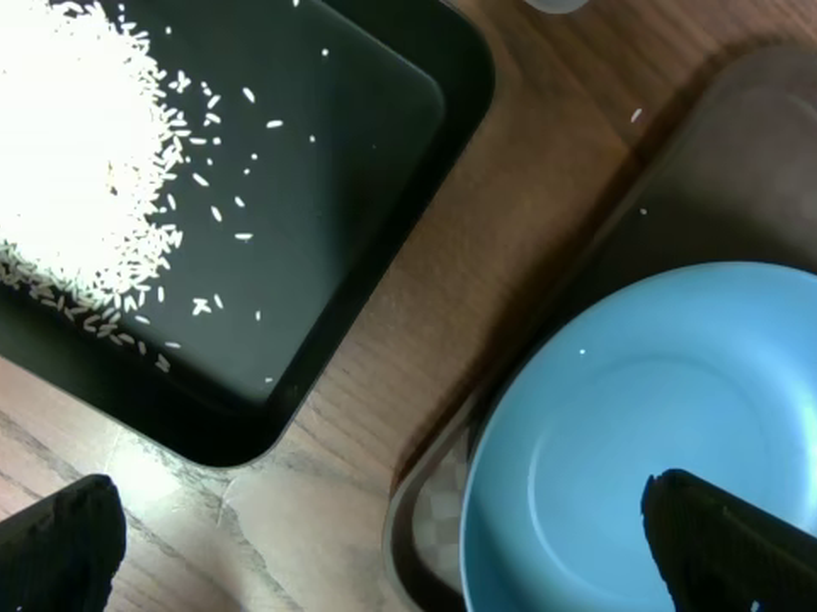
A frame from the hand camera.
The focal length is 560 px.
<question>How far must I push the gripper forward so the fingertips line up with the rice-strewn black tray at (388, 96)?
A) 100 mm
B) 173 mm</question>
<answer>B)</answer>
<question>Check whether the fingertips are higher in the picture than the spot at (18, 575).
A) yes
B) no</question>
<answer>A)</answer>
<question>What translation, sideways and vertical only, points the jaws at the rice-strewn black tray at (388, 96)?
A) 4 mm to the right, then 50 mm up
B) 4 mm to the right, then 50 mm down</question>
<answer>A)</answer>
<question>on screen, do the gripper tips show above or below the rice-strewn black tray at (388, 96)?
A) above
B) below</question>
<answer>B)</answer>
